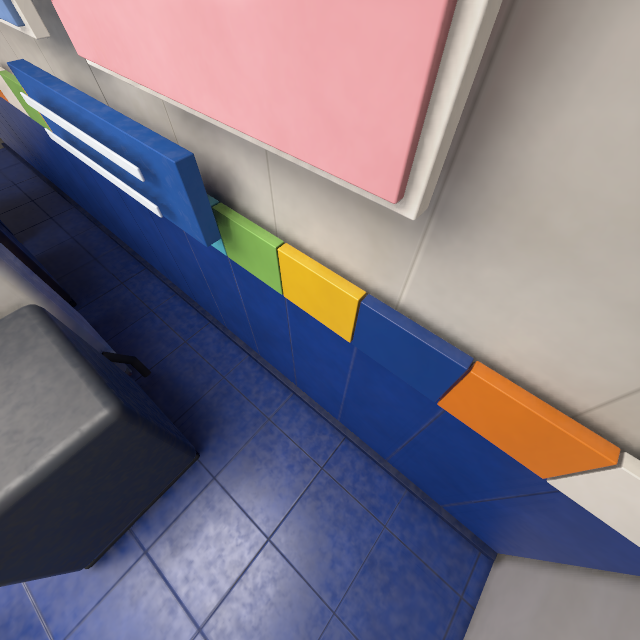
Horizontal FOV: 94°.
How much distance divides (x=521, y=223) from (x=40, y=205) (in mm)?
4381

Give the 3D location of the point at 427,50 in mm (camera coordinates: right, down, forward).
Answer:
(96, -240, 267)

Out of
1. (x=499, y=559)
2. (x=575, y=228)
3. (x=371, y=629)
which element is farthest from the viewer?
(x=499, y=559)

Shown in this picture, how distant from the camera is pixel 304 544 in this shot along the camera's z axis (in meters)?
1.59

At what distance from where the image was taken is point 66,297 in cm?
233.4

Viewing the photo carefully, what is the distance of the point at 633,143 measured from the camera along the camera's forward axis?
0.34 metres

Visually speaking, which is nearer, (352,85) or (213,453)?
(352,85)

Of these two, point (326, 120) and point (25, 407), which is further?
point (25, 407)

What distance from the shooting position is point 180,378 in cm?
210.6

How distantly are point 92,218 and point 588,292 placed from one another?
379.6 cm

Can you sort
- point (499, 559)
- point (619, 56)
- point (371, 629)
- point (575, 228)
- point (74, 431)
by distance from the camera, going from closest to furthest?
point (619, 56) < point (575, 228) < point (74, 431) < point (371, 629) < point (499, 559)

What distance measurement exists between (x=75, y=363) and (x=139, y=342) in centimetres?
120.0

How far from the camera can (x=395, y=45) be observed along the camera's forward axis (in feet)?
0.92

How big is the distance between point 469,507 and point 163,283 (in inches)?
104.65

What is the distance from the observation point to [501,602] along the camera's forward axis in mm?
1329

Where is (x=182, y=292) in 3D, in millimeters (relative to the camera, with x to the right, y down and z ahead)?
(-1133, -227, 2464)

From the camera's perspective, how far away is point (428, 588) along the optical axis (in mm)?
1500

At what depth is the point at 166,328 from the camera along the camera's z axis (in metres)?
2.34

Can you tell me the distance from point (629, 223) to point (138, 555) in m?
2.23

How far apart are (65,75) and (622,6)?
5.954ft

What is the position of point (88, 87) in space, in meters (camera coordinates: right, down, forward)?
(-0.915, -0.919, 1.183)

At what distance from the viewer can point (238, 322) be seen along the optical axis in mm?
1962

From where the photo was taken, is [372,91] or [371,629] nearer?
[372,91]
